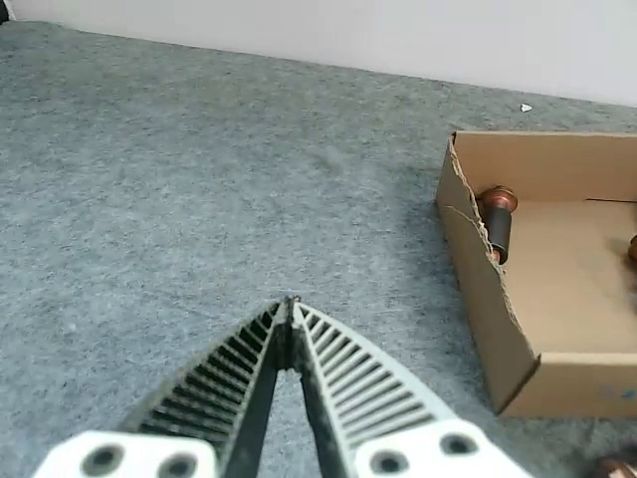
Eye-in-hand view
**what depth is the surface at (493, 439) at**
0.195 m

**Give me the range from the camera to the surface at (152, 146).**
0.347 m

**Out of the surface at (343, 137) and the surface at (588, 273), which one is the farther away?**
the surface at (343, 137)

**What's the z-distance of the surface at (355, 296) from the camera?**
0.248 m

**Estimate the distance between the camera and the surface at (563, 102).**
0.394 m

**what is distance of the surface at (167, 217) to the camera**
0.292 m

